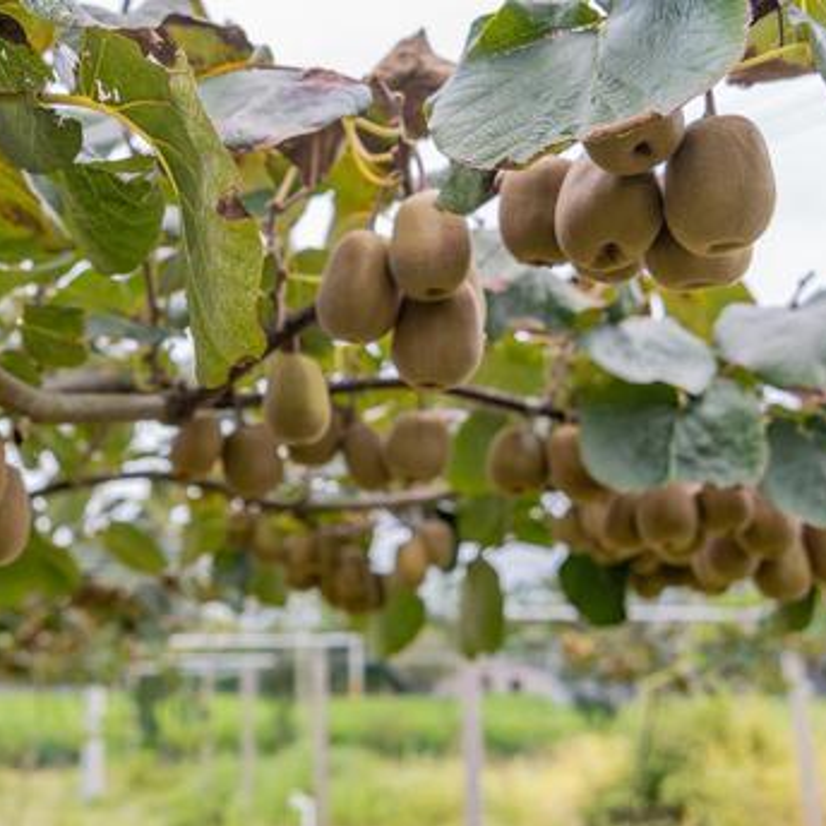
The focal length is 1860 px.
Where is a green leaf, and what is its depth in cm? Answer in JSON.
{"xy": [195, 193], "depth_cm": 67.1}
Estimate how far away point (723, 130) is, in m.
0.671
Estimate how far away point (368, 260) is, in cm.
83.9
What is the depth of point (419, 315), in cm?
82.8
